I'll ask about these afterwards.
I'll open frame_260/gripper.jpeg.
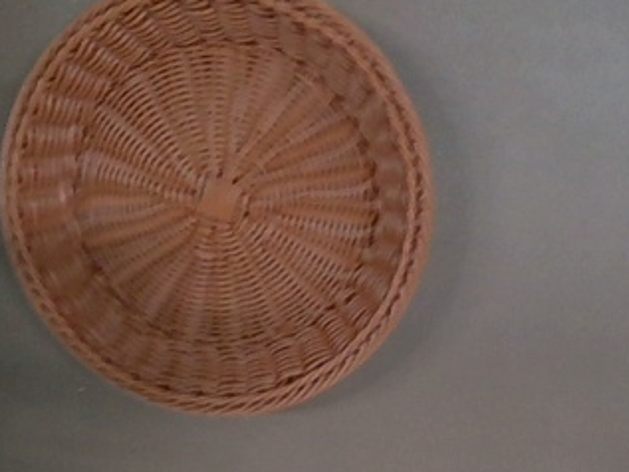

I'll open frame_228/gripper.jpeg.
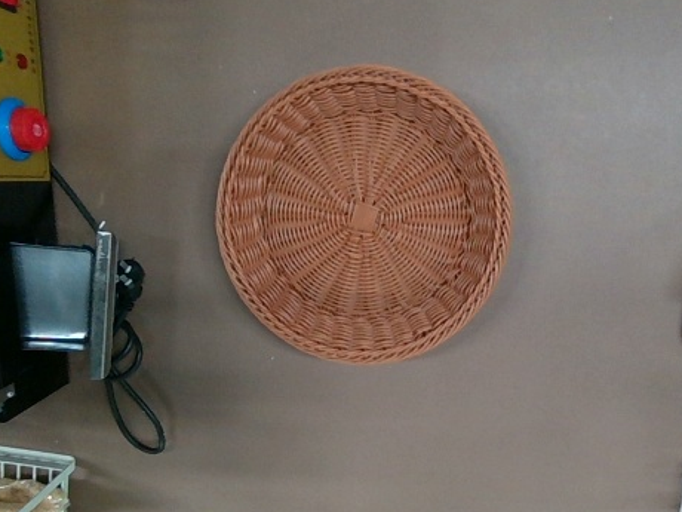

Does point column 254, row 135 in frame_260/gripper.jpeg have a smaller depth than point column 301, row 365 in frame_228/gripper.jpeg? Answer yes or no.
Yes
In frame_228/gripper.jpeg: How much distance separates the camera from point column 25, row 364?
23.7 inches
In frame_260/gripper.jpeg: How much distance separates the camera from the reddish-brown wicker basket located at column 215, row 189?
21.9 inches
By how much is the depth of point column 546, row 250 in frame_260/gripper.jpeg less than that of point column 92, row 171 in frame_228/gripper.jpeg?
3.5 inches
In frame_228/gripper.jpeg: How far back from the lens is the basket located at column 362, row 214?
24.1 inches
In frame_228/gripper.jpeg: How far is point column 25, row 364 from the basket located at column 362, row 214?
14.8 inches
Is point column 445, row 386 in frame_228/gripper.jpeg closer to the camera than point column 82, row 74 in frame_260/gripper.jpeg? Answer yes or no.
No
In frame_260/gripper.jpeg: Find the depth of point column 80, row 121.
21.8 inches
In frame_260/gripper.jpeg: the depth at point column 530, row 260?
22.2 inches
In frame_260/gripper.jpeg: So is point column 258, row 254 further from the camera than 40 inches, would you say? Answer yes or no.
No
